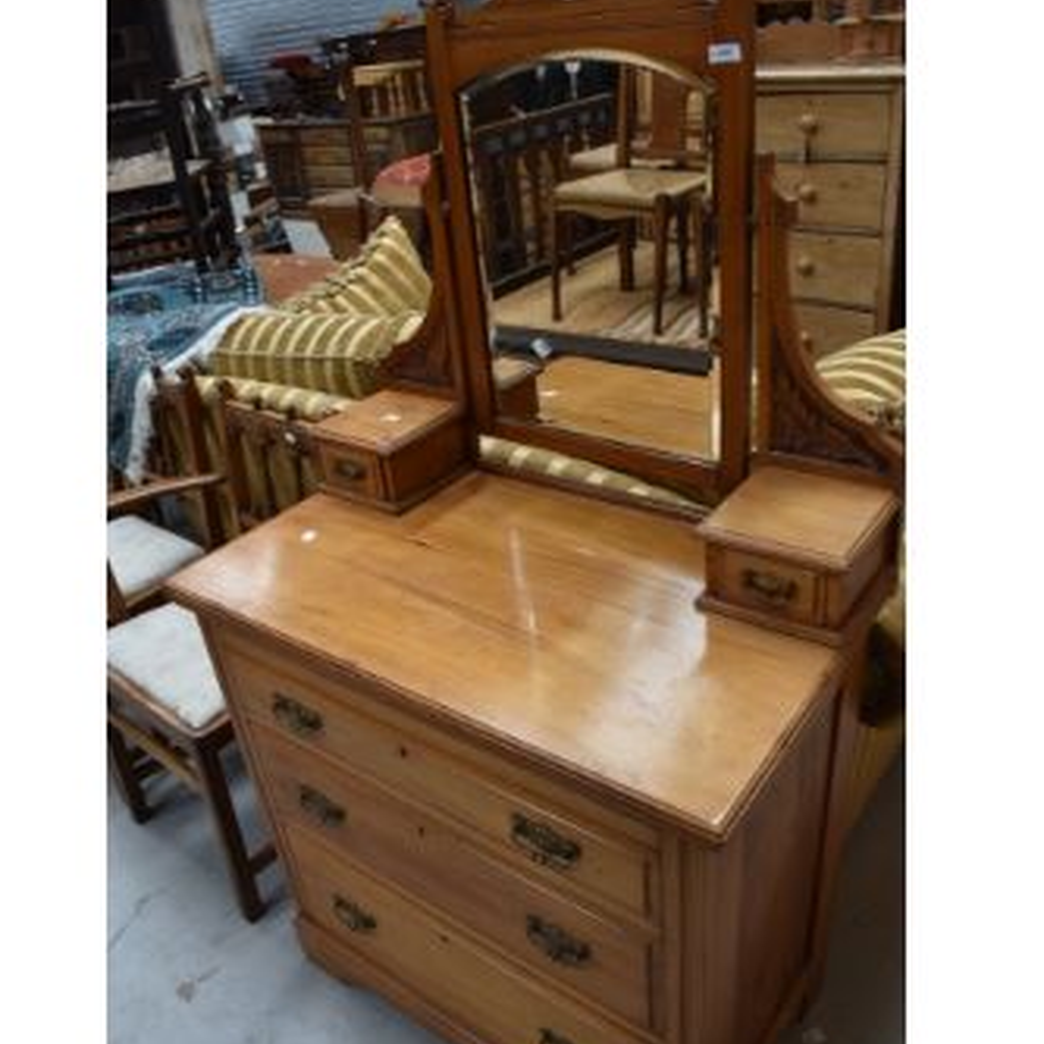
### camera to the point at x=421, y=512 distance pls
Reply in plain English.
The camera sees the point at x=421, y=512 at a depth of 76 inches.

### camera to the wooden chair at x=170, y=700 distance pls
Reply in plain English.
The camera sees the wooden chair at x=170, y=700 at a depth of 90 inches.

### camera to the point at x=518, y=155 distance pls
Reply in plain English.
The camera sees the point at x=518, y=155 at a depth of 73 inches.

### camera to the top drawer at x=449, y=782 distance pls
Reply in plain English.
The camera sees the top drawer at x=449, y=782 at a depth of 66 inches.

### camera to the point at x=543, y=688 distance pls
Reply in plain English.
The camera sees the point at x=543, y=688 at a depth of 60 inches.

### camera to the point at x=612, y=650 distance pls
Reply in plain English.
The camera sees the point at x=612, y=650 at a depth of 62 inches.

